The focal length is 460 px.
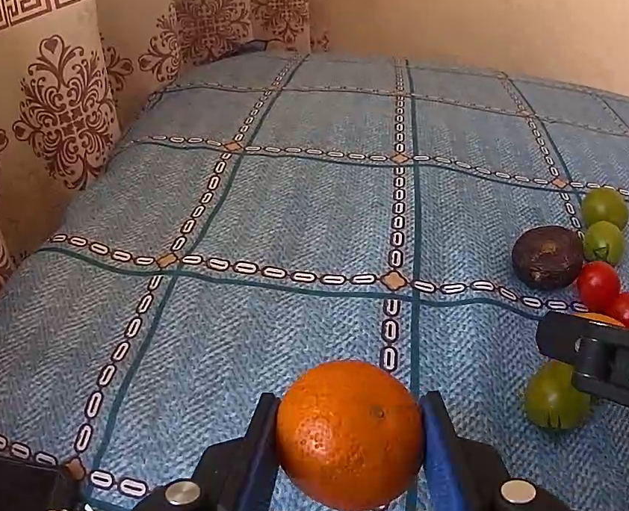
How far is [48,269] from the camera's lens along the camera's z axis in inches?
9.40

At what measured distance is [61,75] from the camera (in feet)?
1.02

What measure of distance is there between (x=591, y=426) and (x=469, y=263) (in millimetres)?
112

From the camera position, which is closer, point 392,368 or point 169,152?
point 392,368

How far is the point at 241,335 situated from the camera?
0.708ft

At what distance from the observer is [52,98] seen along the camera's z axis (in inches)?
12.50

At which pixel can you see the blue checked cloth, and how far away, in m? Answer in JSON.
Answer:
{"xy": [280, 214], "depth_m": 0.286}

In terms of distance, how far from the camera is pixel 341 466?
94mm

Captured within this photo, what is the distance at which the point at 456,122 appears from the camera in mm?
384

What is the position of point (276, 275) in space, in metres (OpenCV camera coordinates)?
(-0.021, 0.011, 0.247)

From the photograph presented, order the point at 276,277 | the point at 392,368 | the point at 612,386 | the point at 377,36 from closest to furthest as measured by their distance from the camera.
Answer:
the point at 612,386 < the point at 392,368 < the point at 276,277 < the point at 377,36

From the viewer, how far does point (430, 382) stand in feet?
0.63

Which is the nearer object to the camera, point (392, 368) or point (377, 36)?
point (392, 368)

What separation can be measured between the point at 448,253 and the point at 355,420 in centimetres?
17.7

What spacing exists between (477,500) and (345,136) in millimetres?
322

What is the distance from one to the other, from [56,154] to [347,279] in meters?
0.28

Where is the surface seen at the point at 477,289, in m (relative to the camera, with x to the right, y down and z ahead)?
(0.085, 0.017, 0.230)

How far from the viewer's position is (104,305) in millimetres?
232
